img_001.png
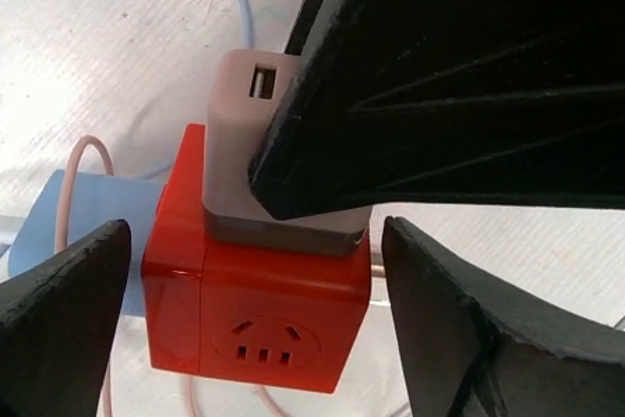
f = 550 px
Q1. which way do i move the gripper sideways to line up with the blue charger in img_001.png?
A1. left

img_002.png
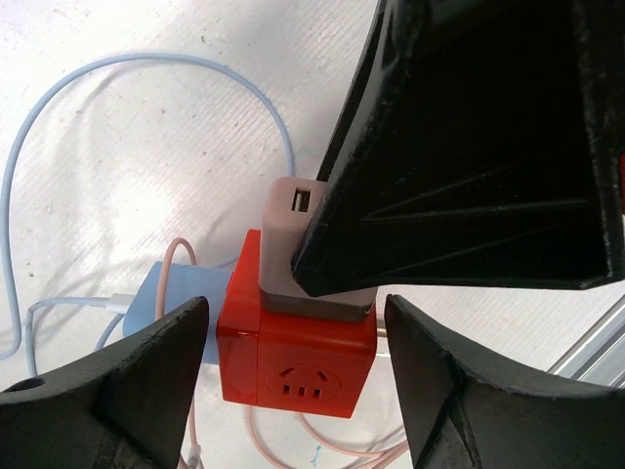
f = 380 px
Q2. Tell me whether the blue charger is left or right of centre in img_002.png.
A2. left

